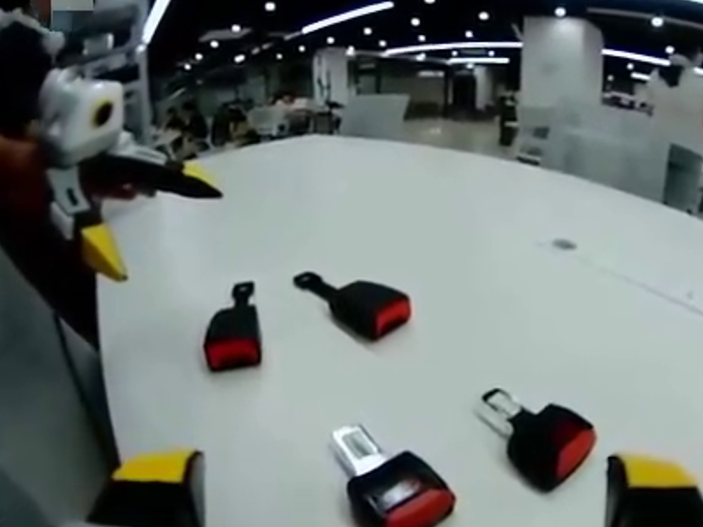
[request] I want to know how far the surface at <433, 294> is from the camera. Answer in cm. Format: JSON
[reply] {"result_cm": 40.9}
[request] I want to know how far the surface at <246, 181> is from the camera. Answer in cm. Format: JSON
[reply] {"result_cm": 98.0}
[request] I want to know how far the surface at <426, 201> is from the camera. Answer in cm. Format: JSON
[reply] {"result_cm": 72.5}
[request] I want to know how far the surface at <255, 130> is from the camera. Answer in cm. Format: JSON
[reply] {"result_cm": 518.5}
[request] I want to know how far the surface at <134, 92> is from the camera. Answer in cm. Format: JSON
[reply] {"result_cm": 176.9}
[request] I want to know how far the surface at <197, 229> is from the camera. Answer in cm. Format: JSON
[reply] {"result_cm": 66.6}
